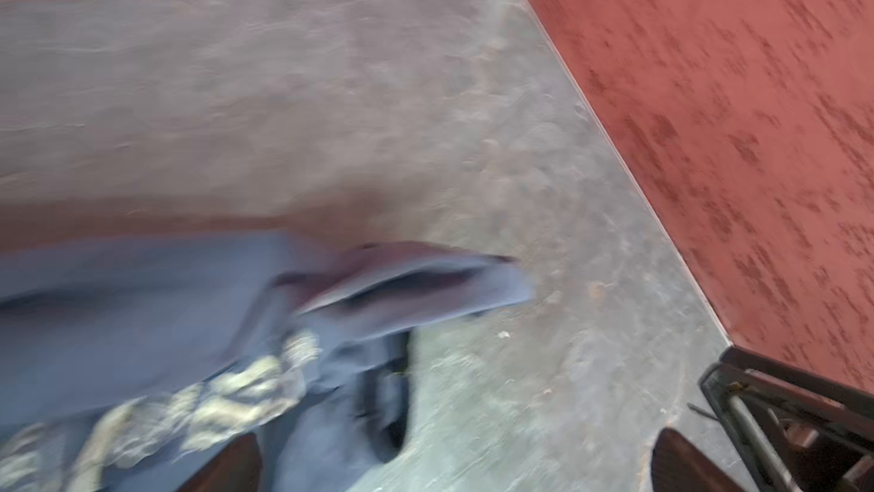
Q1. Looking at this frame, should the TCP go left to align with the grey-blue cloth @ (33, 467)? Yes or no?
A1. yes

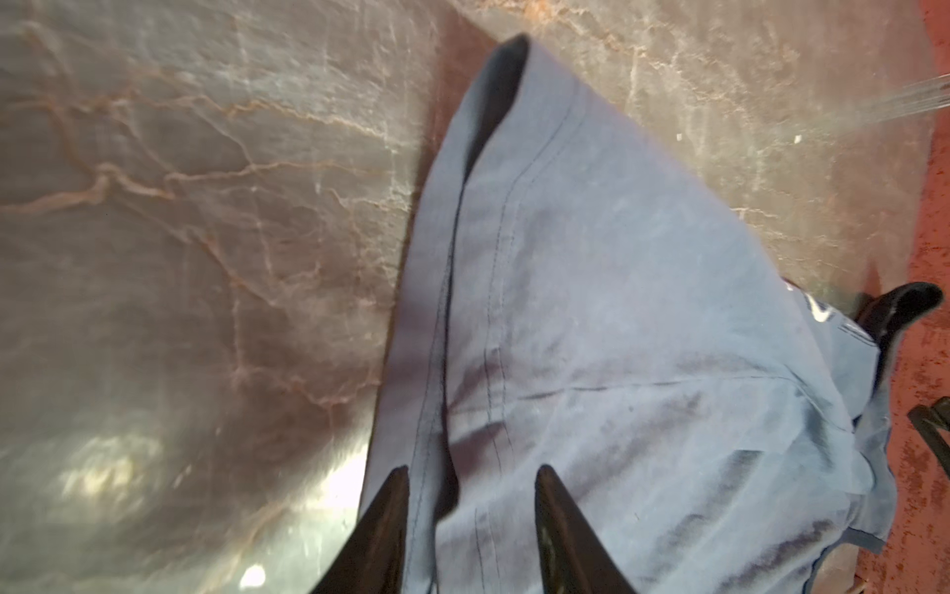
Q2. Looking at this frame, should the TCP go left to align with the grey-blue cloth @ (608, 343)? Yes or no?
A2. no

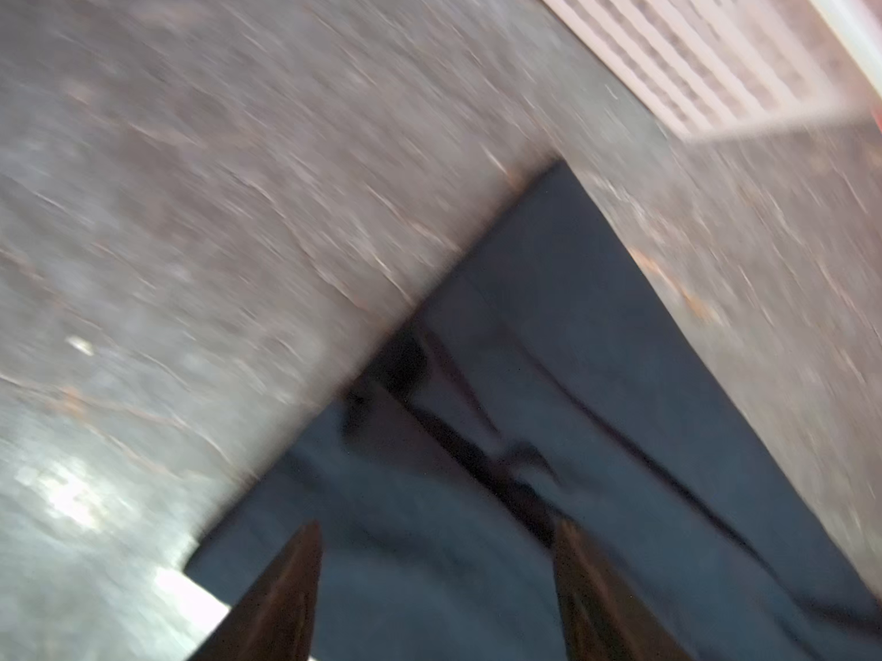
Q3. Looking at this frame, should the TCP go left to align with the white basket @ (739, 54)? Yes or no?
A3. no

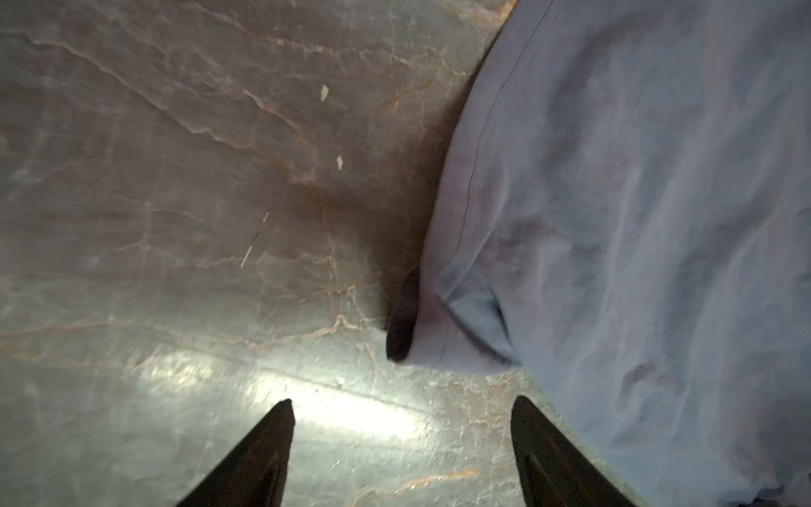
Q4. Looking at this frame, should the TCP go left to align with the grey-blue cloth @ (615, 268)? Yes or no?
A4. no

